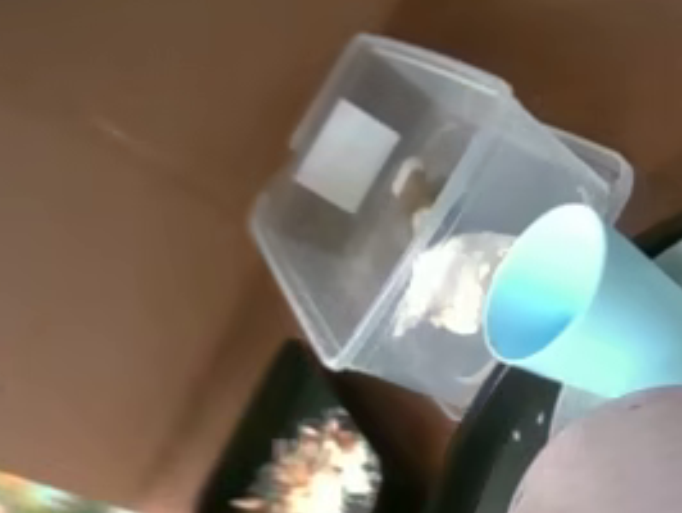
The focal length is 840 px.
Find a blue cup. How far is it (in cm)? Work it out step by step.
Pixel: (596, 321)
Edges: (576, 385), (627, 243)
Size in pixels = sqrt((627 - 576)^2 + (385 - 243)^2) = 151 px
Real size ≈ 6.5 cm
Depth = focal length * real size / size in pixels = 840 * 6.5 / 151 = 36.2 cm
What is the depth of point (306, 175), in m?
0.727
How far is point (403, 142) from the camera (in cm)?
74.3
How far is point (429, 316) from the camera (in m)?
0.478
